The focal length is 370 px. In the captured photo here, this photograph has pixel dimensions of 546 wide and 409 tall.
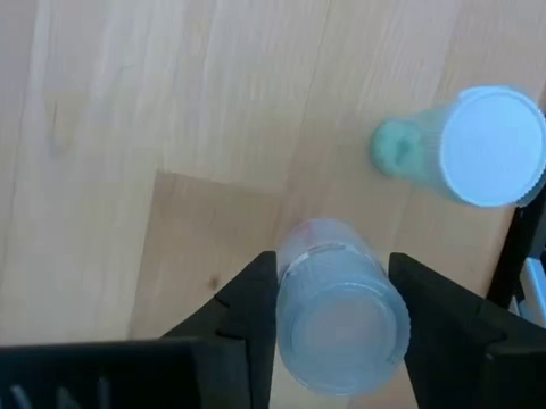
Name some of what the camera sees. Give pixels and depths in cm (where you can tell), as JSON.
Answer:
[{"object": "table", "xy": [140, 135], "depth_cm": 13.5}, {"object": "clear bottle", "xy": [336, 312]}, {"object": "white cap", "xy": [470, 148], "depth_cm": 7.5}]

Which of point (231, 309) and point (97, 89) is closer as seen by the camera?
point (231, 309)

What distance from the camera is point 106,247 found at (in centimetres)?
14.1

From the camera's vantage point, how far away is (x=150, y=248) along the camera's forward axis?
141 millimetres

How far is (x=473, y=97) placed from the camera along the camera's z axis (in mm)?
75

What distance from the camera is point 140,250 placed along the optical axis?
0.141 meters

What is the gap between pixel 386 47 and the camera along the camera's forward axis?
132 millimetres

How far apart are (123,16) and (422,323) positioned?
5.21 inches

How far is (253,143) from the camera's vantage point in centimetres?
13.6

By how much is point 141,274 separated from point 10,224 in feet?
0.160

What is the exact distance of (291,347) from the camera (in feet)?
0.258

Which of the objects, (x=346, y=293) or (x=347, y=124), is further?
(x=347, y=124)

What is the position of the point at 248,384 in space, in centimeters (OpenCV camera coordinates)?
(-0.4, 3.2, 6.5)

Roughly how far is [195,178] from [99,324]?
68 mm

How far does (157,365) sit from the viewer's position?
0.036 metres

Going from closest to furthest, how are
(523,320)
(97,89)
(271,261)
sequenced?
(523,320) < (271,261) < (97,89)

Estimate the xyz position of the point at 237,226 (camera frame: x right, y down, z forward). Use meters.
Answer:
(-0.013, 0.008, 0.141)
